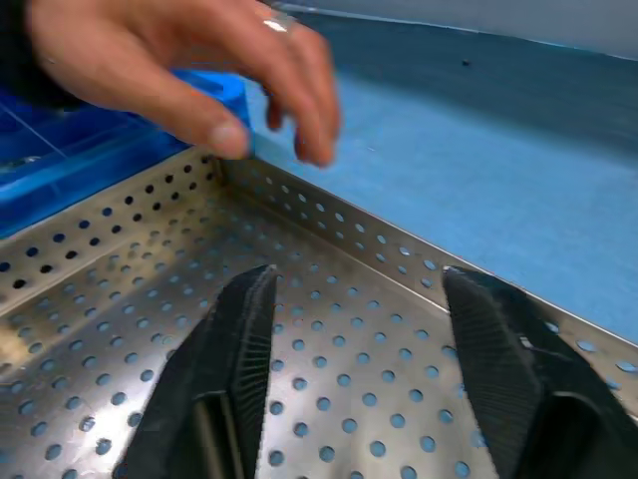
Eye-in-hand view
[INFO] distance between the steel tray at 329,328 and the surface at 46,165 (centimeters): 19
[INFO] the steel tray at 329,328 depth estimate (centimeters): 21
[INFO] the surface at 224,344 vs the surface at 333,348 closest: surface at 224,344
[INFO] the surface at 388,397 distance from viewpoint (centimeters): 18
[INFO] lens-to-surface at 45,416 distance (centimeters): 19
[INFO] estimated depth of the surface at 46,165 (centimeters): 23
